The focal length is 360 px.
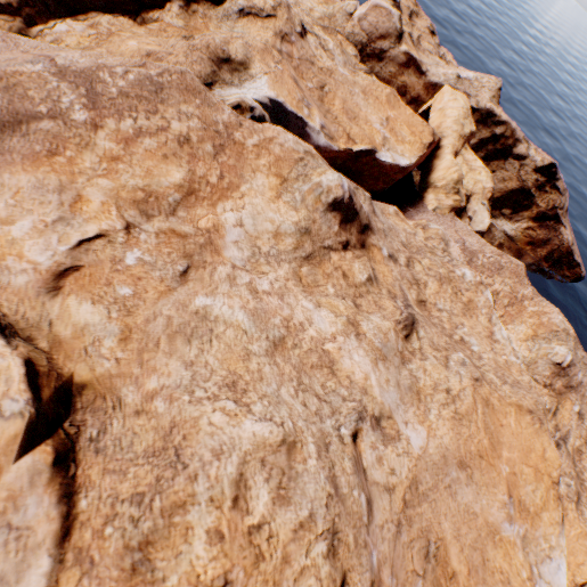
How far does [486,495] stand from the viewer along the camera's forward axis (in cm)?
1807

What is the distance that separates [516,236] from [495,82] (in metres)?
22.3

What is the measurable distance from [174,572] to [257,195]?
18.0 metres

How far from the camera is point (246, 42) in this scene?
26697mm

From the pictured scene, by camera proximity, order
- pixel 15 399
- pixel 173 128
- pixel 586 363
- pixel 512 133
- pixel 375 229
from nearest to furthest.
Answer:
pixel 15 399
pixel 173 128
pixel 375 229
pixel 586 363
pixel 512 133

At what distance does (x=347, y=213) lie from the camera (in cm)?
2292

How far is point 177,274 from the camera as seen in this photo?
16.9 m

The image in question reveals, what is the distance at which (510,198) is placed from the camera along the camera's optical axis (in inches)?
2236

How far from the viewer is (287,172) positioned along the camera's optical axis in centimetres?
2315

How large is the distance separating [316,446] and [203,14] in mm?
33774

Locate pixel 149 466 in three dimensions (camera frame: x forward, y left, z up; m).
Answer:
(11.17, 4.61, -5.56)

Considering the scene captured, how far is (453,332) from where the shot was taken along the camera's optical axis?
83.3ft

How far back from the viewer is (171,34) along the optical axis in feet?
90.3

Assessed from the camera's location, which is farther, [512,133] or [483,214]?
[512,133]

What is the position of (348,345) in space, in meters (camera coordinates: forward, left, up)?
(18.54, -2.74, -2.70)

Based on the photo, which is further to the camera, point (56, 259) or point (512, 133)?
point (512, 133)

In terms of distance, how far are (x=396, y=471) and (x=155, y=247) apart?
14961mm

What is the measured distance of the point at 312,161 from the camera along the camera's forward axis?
24.9 m

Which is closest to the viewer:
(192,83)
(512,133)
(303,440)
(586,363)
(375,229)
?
(303,440)

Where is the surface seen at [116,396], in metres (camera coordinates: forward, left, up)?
(12.73, 6.42, -3.74)

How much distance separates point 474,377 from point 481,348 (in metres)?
4.28

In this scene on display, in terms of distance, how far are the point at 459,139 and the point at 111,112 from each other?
39.5 m

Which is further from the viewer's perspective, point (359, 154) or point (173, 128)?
point (359, 154)
